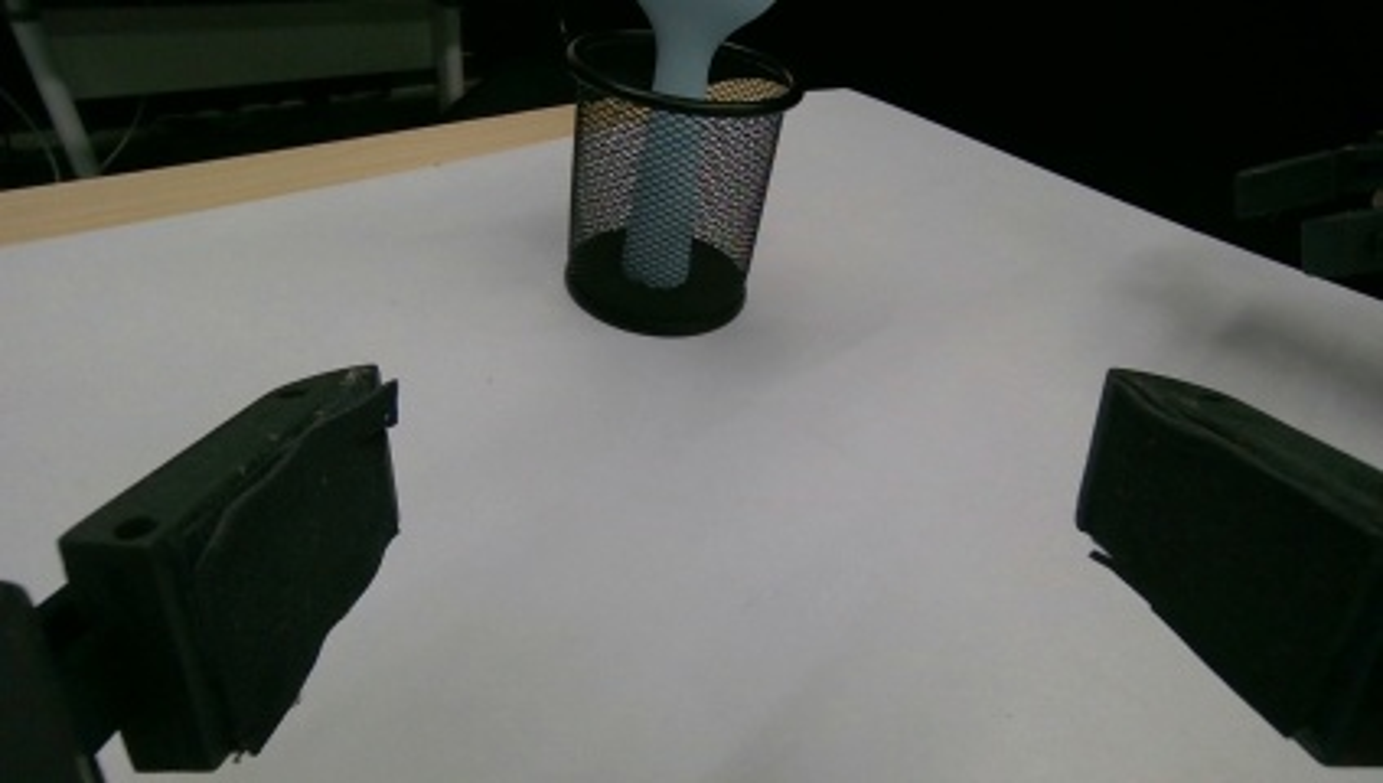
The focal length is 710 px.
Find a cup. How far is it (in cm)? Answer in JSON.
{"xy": [673, 154], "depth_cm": 24.9}
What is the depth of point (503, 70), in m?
1.171
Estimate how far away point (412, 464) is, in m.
0.227
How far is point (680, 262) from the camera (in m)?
0.279
